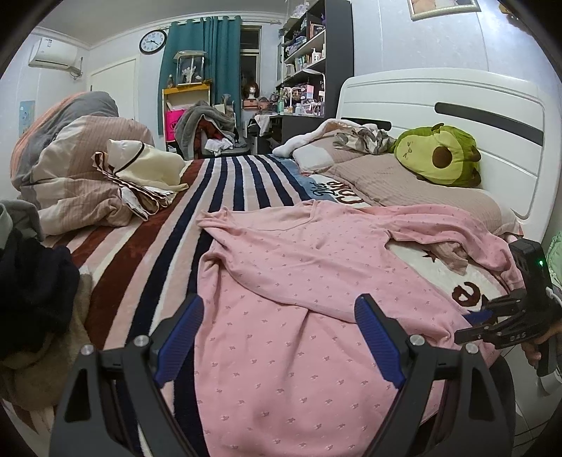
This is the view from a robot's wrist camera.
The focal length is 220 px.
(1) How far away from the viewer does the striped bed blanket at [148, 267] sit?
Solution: 0.323 metres
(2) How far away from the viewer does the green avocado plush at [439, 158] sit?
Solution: 0.555 metres
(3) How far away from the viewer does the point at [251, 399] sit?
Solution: 0.155 metres
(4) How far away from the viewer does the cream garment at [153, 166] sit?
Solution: 0.570 metres
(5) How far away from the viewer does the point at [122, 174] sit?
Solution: 0.466 metres
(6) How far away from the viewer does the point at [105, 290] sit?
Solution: 0.257 metres
